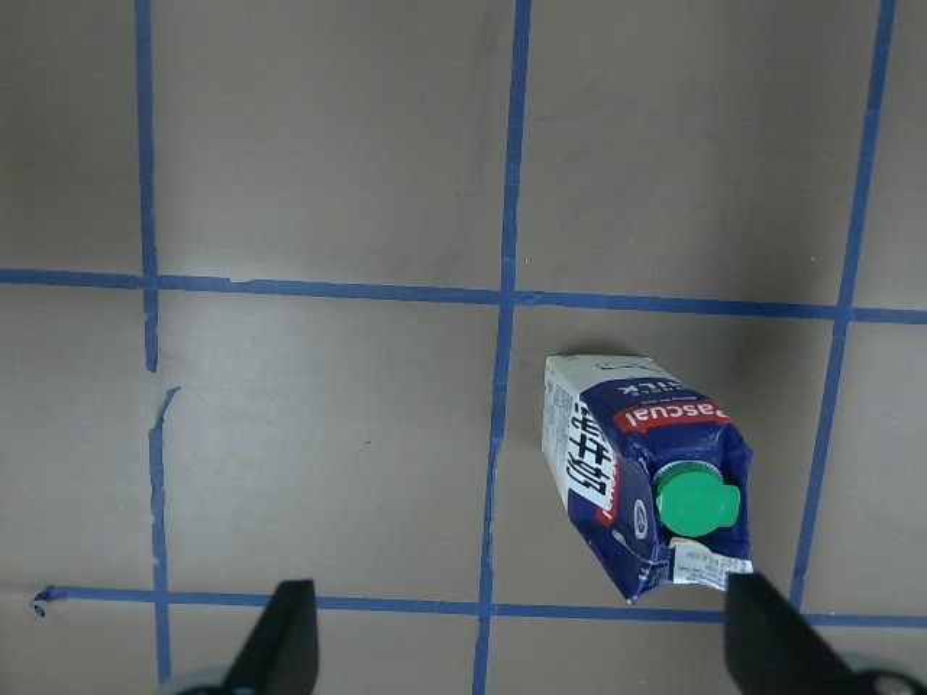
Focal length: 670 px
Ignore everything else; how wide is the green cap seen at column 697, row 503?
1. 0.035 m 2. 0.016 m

1

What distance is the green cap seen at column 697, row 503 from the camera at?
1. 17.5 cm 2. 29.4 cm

2

